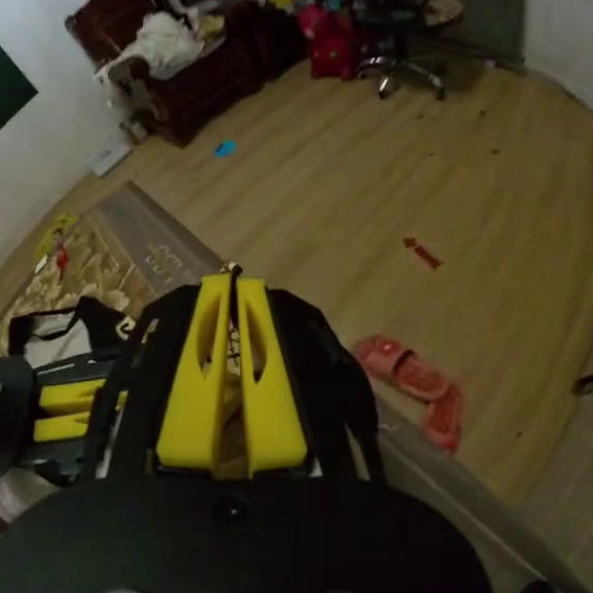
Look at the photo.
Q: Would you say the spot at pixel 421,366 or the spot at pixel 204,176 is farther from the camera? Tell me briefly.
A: The spot at pixel 204,176 is further away.
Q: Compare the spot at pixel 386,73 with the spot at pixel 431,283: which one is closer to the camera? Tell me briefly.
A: The spot at pixel 431,283 is nearer.
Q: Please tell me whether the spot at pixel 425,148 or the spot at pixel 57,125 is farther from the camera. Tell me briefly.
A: The spot at pixel 57,125 is the farther one.
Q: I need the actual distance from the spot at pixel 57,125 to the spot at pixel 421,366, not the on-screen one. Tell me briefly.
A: Estimated: 2.72 m.
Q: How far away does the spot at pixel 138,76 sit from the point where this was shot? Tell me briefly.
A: Close to 1.16 m.
